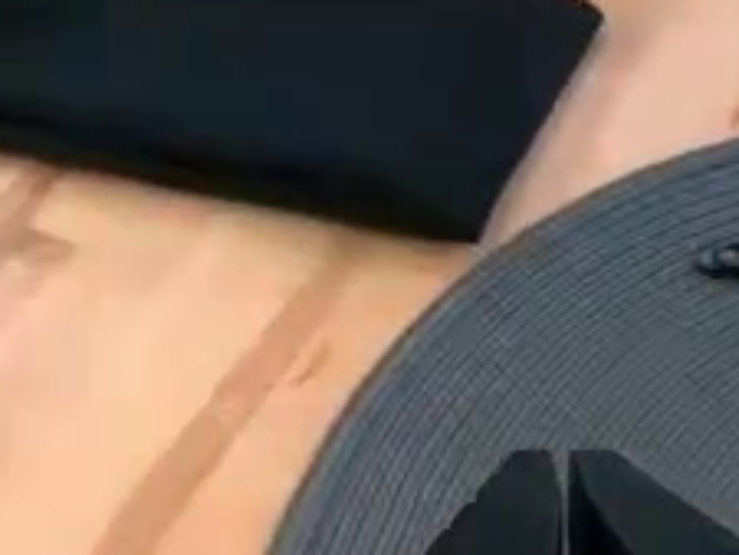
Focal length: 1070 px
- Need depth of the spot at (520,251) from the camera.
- approximately 309 millimeters
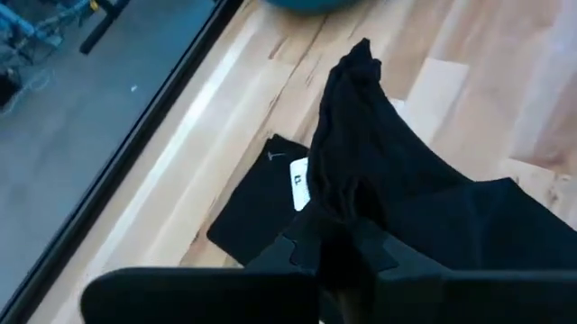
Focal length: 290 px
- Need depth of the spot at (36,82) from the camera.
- approximately 2021 millimeters
